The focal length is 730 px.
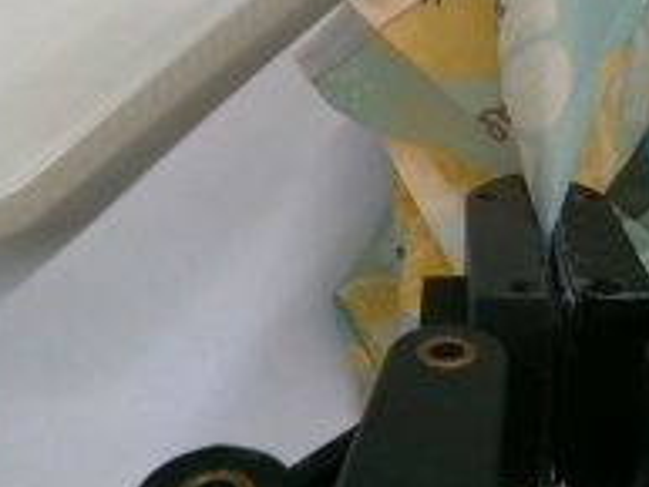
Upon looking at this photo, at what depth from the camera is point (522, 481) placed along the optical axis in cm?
8.2

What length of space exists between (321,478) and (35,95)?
0.813 feet

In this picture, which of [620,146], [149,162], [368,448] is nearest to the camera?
[368,448]

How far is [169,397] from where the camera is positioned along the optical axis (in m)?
0.251

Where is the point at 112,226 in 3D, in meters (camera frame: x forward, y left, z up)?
(0.271, 0.072, 0.006)

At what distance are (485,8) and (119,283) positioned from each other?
0.181 meters

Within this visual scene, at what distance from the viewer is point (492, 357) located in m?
0.072

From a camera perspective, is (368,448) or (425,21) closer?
(368,448)

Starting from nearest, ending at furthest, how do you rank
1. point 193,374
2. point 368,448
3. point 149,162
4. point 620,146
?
point 368,448 → point 620,146 → point 193,374 → point 149,162

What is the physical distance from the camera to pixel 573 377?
8.1 centimetres

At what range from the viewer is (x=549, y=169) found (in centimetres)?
10.1

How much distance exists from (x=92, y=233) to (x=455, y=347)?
0.701ft

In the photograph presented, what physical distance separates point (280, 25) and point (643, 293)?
27.1 centimetres

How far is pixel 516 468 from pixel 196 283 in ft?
0.651

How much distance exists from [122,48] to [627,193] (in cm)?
21.4

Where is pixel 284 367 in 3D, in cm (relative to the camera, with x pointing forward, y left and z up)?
(26.4, 1.3, -4.4)

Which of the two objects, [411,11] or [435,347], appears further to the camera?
[411,11]

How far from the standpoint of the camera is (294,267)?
0.918 ft

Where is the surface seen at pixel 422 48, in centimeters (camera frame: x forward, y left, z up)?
(12.3, -1.7, 3.3)

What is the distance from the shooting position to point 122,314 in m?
0.259

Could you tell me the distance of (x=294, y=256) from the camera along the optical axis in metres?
0.282

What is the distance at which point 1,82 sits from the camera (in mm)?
280

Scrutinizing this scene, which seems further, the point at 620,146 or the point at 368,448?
the point at 620,146
